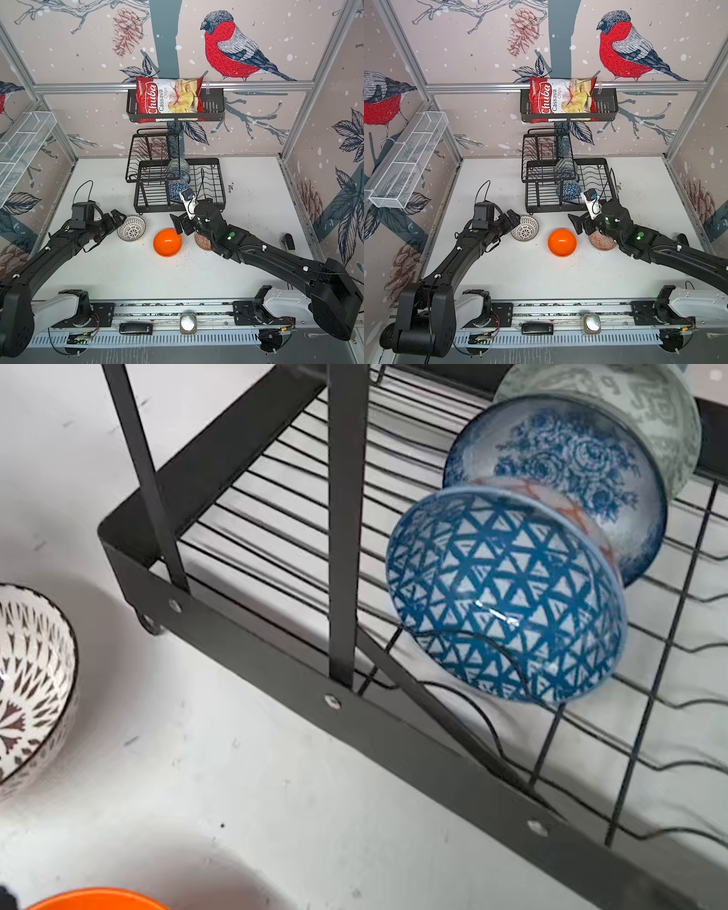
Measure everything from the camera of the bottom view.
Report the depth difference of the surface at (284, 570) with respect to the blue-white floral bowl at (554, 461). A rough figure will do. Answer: 5 cm
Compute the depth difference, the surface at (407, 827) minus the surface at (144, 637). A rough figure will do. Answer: -5 cm
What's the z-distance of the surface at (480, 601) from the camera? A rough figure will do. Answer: 30 cm
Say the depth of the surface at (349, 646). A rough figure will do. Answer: 24 cm
